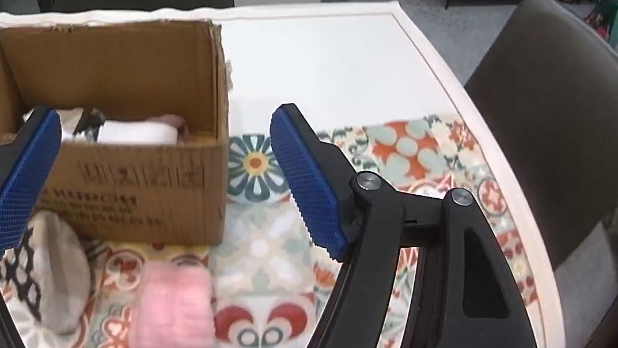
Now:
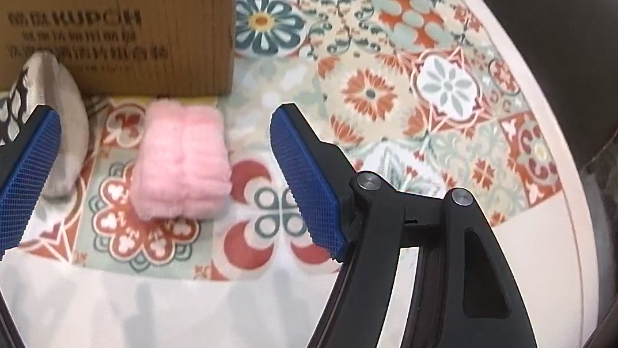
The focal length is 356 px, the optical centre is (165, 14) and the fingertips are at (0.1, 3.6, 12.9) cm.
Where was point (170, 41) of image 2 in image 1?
[164, 216]
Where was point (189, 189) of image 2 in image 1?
[177, 345]
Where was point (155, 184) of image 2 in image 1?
[148, 343]
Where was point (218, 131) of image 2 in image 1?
[205, 294]
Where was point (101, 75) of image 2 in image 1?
[99, 229]
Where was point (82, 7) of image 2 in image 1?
[80, 189]
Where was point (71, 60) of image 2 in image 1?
[71, 218]
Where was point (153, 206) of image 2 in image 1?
out of view
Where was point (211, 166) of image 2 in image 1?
[197, 327]
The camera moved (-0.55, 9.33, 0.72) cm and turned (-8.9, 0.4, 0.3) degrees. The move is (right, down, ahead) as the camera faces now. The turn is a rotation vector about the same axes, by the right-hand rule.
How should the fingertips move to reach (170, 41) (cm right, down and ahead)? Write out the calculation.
Match in image 1: (164, 216)
Lens distortion: too large to triangulate
Depth ≈ 24.9 cm
Right of the camera = (x − centre x) × depth ÷ focal length = (170 − 165) × 24.9 ÷ 356 = 0.3 cm
Down from the camera = (y − centre y) × depth ÷ focal length = (41 − 14) × 24.9 ÷ 356 = 1.9 cm
Offset = (right, down, depth) − fingertips = (0.3, 1.9, 24.9) − (0.1, 3.6, 12.9) = (0.2, -1.7, 12.0) cm
Would the fingertips close on that exact spot? no
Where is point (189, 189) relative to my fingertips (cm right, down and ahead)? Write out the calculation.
Match in image 1: (177, 345)
Lens distortion: too large to triangulate
Depth ≈ 18.2 cm
Right of the camera ≈ 1.3 cm
Down from the camera ≈ 9.8 cm
Offset = (right, down, depth) − fingertips = (1.3, 9.8, 18.2) − (0.1, 3.6, 12.9) = (1.2, 6.2, 5.3) cm
Would the fingertips close on that exact spot? no
